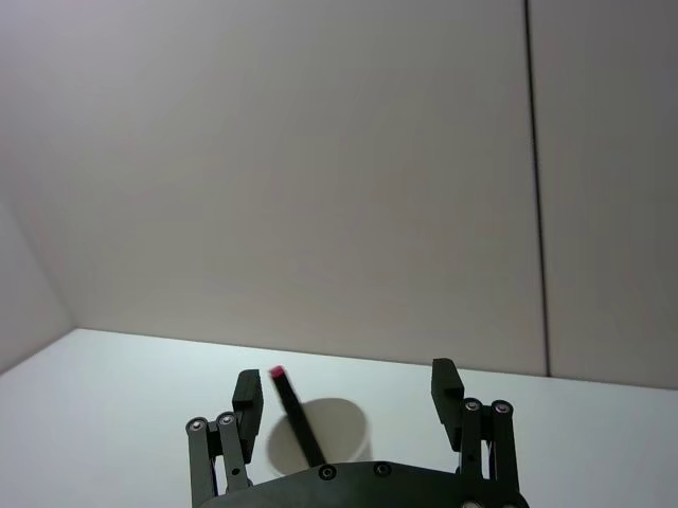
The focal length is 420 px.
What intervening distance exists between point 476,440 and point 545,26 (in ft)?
1.126

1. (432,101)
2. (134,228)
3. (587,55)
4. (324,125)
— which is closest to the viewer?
(587,55)

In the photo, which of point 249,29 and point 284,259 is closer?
point 249,29

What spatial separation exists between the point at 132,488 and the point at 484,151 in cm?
54.8

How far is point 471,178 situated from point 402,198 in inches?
3.10

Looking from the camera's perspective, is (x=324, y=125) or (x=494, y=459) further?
(x=324, y=125)

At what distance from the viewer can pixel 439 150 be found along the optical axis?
1.389 feet

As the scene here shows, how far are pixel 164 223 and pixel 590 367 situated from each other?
610 mm

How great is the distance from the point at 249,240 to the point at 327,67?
263 millimetres

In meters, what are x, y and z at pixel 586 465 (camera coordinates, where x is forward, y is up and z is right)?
(0.380, -0.194, 0.229)

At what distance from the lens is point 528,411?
0.447 m

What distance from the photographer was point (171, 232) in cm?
65.4

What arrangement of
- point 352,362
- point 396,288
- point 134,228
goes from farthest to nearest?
point 134,228 > point 352,362 > point 396,288

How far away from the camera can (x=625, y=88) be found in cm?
33.7

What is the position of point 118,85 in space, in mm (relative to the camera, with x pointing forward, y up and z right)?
(563, 231, -299)

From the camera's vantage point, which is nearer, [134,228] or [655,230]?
[655,230]

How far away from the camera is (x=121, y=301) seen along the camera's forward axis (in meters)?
0.808

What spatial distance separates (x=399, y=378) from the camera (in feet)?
1.786

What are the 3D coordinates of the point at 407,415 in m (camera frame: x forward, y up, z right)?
(0.487, -0.189, 0.081)

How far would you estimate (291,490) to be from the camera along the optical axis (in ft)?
0.366

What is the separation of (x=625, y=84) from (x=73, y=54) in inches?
25.96

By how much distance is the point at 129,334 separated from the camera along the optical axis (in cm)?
84.0

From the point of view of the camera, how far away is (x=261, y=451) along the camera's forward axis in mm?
493
